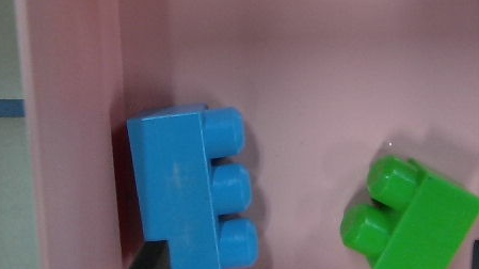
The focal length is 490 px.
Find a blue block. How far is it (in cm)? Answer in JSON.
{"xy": [188, 192], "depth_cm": 27.3}
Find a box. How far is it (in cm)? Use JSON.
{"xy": [436, 21], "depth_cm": 31.5}
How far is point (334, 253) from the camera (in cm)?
32.3
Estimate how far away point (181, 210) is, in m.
0.27
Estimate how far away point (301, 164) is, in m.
0.32
